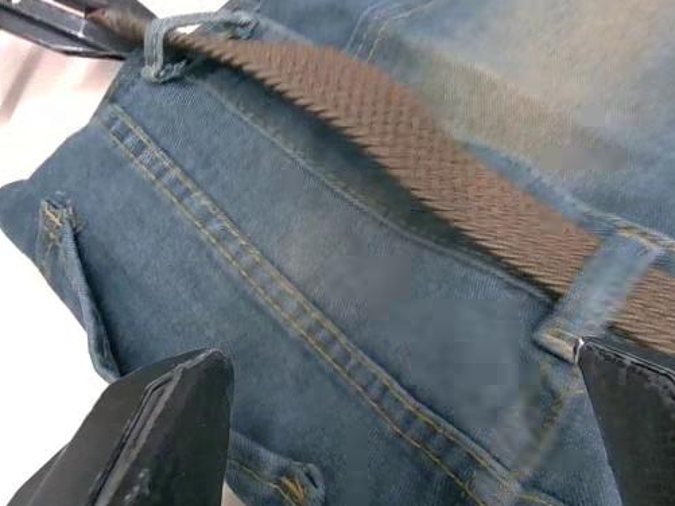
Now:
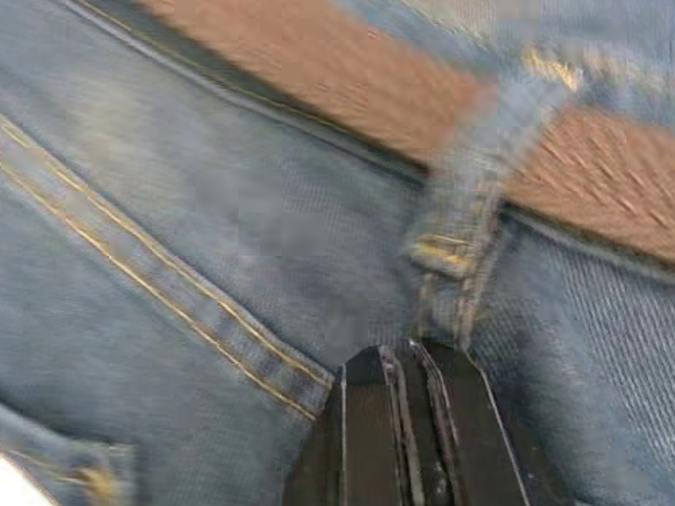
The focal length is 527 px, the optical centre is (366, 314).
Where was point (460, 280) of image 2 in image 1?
[571, 364]
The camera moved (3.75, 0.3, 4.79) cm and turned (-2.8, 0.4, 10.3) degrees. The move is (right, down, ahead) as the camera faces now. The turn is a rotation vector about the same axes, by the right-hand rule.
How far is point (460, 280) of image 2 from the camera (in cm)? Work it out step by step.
Same point in image 1: (571, 364)
Lens distortion: small
Without the rotation = (571, 364) rotated by (2.8, -0.4, -10.3) degrees = (570, 301)
Parallax in x = 570 − 460 = 110 px
Pixels from centre = 570 − 366 = 204 px
Depth = (focal length × move right − pixels from centre × move ahead) ÷ parallax = (527 × 3.75 − 204 × 4.79) ÷ 110 = (1976.25 − 977.16) ÷ 110 = 999.09 ÷ 110 = 9.1 cm
